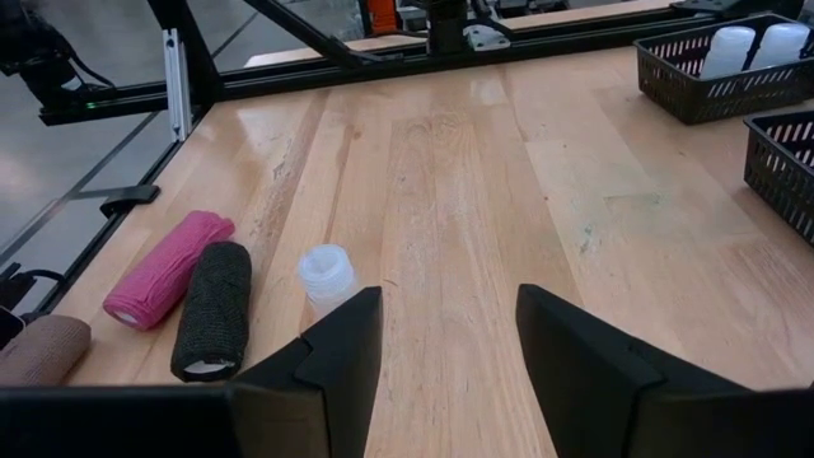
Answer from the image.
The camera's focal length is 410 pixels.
### In a pixel editor, which arrow, left or right, would you hold to drag a marker placed on the lone vial over to the pink block at pixel column 165, row 266?
A: left B: right
A

### If every pixel's y is replaced by the image height minus y, which side of the lone vial does the pink block at pixel column 165, row 266 land on, right or left?
A: right B: left
B

